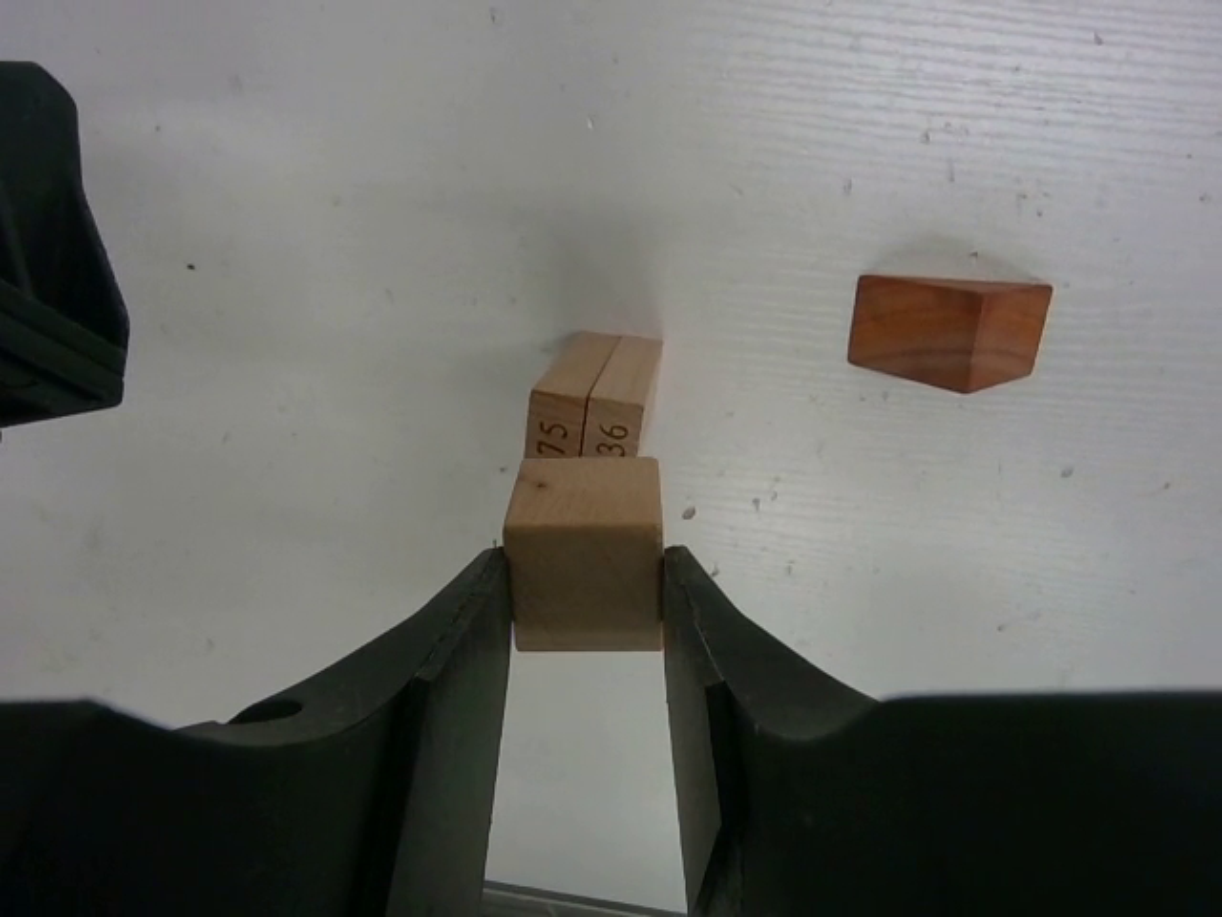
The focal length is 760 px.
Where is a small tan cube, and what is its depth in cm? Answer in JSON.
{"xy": [583, 520], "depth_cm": 14.0}
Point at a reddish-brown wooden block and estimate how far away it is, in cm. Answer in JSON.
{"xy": [961, 335], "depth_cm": 21.8}
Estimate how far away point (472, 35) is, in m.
0.228
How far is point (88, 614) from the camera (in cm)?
33.0
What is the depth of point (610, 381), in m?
0.203
